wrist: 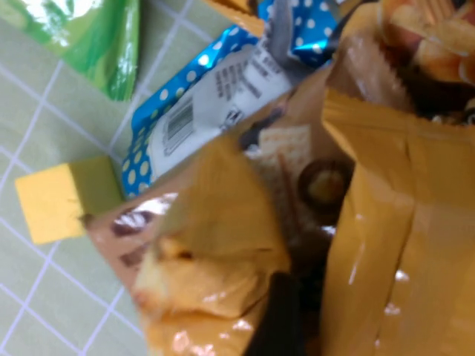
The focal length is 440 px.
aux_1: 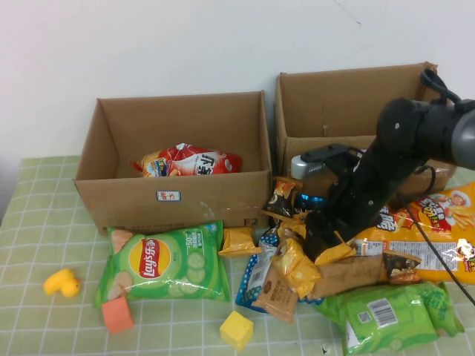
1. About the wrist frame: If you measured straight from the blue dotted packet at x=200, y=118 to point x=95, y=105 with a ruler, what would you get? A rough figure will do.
9 centimeters
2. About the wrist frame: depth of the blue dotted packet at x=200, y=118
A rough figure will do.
18 centimeters
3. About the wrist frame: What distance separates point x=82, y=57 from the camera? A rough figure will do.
22 centimeters
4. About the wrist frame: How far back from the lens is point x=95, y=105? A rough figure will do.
25 centimeters
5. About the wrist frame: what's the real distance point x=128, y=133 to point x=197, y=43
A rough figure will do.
6 centimeters
